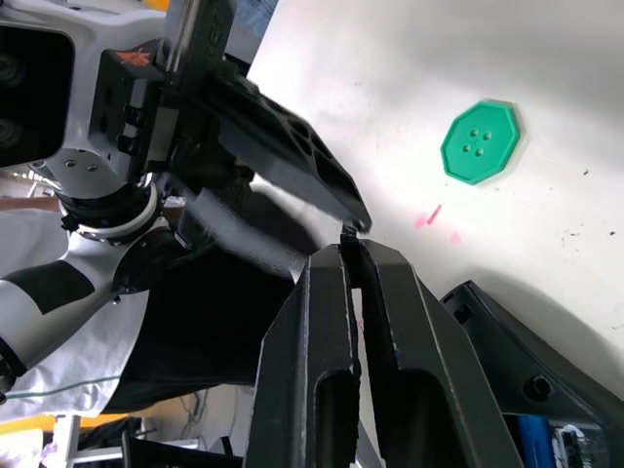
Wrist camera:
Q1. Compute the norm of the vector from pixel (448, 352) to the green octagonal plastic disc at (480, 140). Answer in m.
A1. About 0.179m apart.

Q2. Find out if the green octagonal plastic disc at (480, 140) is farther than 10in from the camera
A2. No.

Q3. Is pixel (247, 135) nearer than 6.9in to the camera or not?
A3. Yes.

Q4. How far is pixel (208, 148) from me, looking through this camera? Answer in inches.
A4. 5.5in, roughly.

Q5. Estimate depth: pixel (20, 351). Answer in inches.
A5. 10.1in, roughly.

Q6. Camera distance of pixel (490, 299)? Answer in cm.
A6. I'd estimate 17.6cm.

